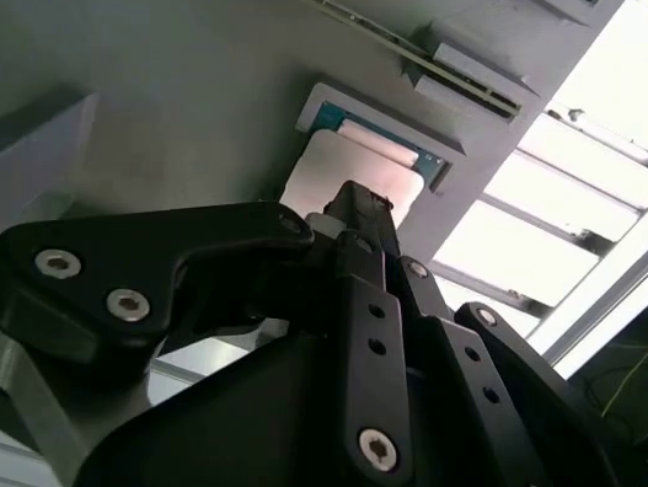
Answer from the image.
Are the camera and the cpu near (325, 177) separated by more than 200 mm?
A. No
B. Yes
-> A
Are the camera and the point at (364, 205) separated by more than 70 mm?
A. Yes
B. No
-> A
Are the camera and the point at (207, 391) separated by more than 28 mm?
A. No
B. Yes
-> B
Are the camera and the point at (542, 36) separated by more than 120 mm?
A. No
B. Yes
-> B
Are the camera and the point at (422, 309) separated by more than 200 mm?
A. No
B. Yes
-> A
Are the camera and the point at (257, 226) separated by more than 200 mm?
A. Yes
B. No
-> B
